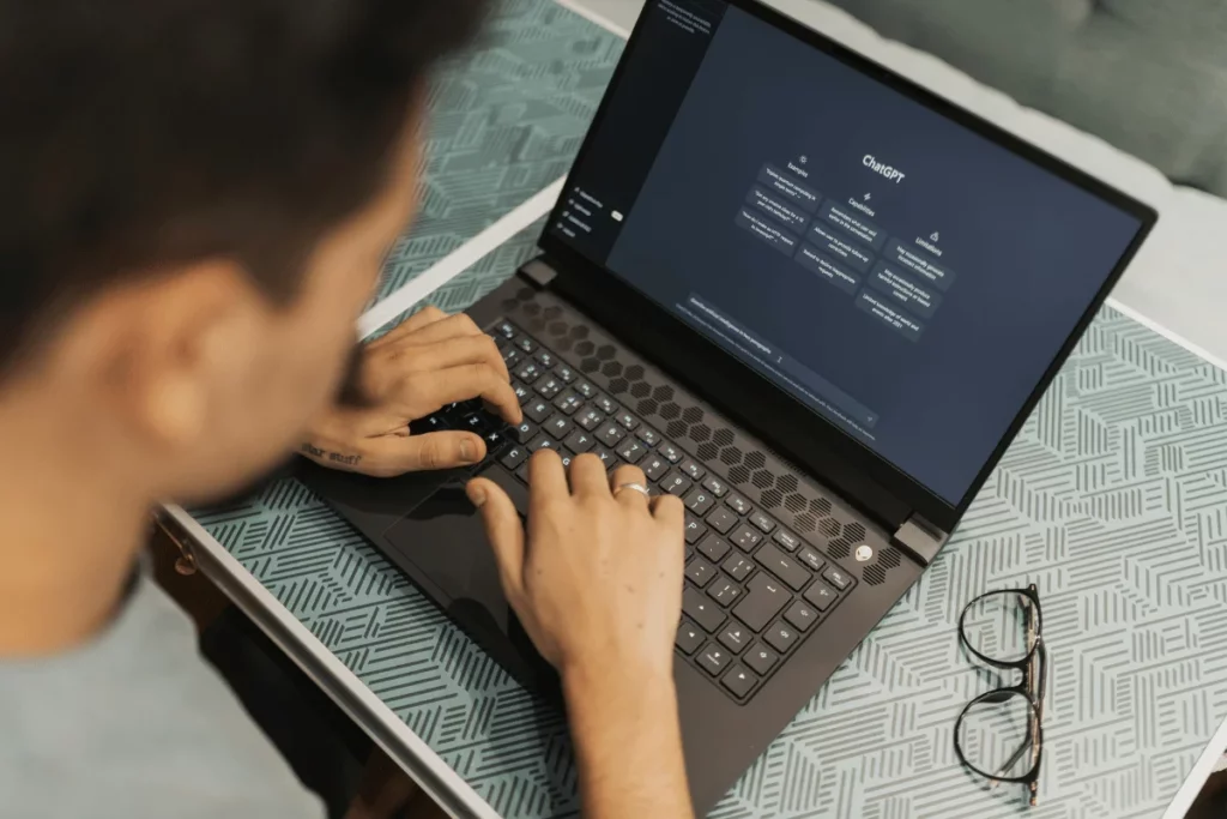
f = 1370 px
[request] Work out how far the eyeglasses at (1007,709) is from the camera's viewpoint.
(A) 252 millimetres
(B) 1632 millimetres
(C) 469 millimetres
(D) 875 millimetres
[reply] D
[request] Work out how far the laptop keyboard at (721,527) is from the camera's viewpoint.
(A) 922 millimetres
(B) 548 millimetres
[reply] A
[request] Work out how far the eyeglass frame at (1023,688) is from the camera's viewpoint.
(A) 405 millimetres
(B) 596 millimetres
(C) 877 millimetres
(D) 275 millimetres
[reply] C
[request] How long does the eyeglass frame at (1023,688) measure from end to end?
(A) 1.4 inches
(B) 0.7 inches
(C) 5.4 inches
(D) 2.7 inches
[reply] C
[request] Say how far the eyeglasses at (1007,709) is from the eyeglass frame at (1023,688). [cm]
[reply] 1.7 centimetres
